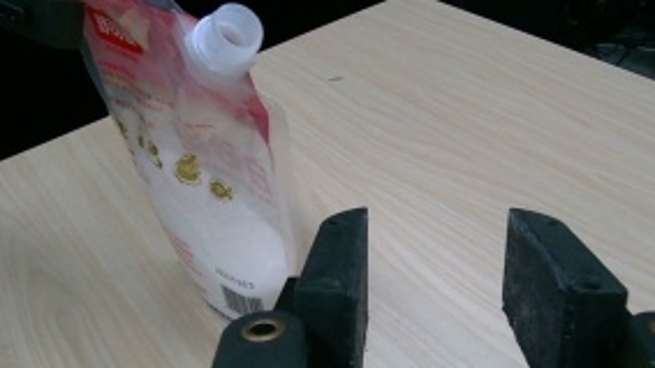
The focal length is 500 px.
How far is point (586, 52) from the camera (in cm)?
172.9
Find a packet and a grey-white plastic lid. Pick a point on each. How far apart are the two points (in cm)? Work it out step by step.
Packet: pixel (170, 61), depth ≈ 20.3 cm
Grey-white plastic lid: pixel (223, 40), depth ≈ 16.2 cm
Difference across the image ≈ 3.6 cm
Depth difference = 20.3 - 16.2 = 4.1 cm
Straight-line distance = √(difference across the image² + depth difference²) = √(3.6² + 4.1²) = 5.5 cm
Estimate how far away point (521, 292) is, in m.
0.10
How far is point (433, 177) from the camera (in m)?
0.41
